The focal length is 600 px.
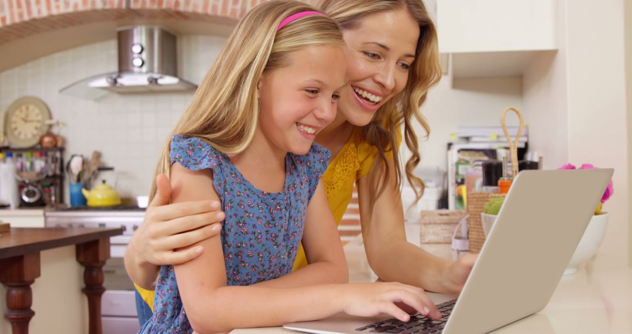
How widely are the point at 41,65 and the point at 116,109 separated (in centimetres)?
76

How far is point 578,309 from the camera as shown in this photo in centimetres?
86

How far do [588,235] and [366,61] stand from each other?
0.55 metres

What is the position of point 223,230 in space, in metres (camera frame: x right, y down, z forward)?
(-0.14, 0.10, 0.91)

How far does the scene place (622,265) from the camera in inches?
49.9

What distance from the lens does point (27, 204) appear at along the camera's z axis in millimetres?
4594

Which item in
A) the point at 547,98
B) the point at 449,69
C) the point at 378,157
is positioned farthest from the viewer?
the point at 449,69

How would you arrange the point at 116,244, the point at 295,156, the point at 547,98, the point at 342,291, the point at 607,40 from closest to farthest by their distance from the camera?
the point at 342,291, the point at 295,156, the point at 607,40, the point at 547,98, the point at 116,244

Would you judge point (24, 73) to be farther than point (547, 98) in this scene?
Yes

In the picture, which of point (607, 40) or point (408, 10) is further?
point (607, 40)

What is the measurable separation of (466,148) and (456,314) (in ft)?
7.24

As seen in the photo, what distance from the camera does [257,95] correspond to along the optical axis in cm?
92

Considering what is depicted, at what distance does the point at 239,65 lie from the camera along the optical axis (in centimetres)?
92

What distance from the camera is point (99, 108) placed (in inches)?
192

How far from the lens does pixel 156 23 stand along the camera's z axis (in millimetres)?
4406

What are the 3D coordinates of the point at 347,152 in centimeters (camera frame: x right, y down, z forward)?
(7, -3, 137)

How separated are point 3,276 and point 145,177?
8.96 feet

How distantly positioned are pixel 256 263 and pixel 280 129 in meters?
0.22

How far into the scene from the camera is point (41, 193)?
183 inches

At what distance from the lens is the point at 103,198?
4332 millimetres

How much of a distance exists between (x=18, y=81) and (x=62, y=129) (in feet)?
1.88

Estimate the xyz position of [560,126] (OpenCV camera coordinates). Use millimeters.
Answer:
(702, -117, 1713)

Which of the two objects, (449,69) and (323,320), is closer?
(323,320)
